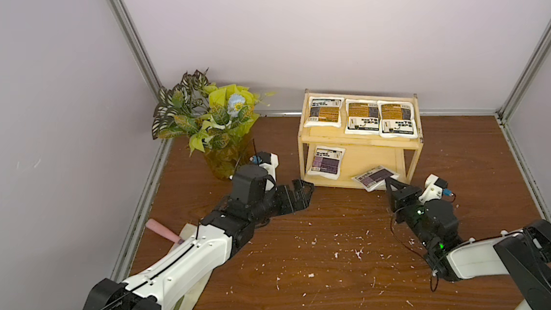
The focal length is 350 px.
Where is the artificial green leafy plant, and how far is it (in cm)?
(193, 108), 102.5 cm
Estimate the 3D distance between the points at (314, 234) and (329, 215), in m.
0.076
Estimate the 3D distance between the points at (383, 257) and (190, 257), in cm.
53.8
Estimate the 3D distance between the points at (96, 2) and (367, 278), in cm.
98.2
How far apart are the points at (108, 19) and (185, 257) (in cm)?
75.1
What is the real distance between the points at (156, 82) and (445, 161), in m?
0.967
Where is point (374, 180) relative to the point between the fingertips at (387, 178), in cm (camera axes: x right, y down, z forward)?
-2.9, 0.8, 2.0
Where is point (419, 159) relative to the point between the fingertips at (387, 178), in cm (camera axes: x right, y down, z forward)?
8.3, -4.9, -0.3
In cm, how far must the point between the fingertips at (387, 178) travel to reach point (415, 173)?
9.6
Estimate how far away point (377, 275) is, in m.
0.883
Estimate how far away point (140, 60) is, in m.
1.068
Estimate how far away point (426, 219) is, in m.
0.720
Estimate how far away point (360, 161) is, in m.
1.083
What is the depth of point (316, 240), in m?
0.945
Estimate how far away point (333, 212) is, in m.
1.000
